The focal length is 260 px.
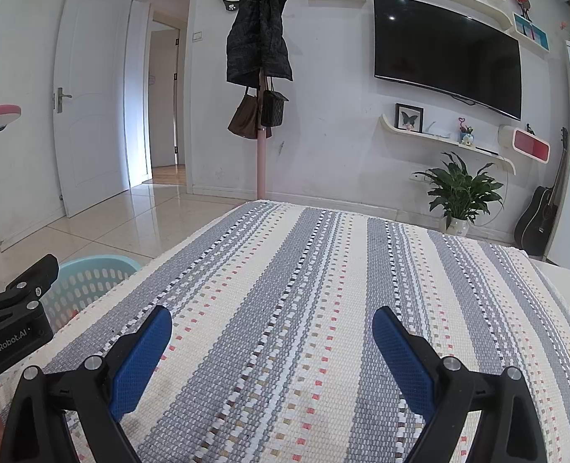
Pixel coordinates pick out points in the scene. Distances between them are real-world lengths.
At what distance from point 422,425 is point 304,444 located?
0.294ft

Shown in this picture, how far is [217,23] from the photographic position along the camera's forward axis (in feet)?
4.525

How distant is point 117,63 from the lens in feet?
5.231

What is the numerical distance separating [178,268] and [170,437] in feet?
0.700

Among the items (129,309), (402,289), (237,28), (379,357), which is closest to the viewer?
(379,357)

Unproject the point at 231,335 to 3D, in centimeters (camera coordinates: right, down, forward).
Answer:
(-4.7, 9.2, 21.2)

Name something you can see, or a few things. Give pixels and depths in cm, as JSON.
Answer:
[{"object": "striped tablecloth", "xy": [317, 304], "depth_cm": 26.0}]

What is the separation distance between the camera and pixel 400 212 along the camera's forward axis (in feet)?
5.308

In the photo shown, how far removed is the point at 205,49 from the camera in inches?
58.58

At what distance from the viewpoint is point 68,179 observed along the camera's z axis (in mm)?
1438

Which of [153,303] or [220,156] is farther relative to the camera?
[220,156]

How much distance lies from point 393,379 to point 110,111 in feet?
8.346

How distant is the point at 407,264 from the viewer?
34.0cm

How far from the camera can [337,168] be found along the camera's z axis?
162.9 cm

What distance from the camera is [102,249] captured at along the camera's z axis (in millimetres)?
1101

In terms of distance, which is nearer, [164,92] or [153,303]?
[153,303]

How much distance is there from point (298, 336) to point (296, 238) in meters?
0.196

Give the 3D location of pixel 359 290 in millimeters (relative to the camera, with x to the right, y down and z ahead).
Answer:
(87, 68, 284)
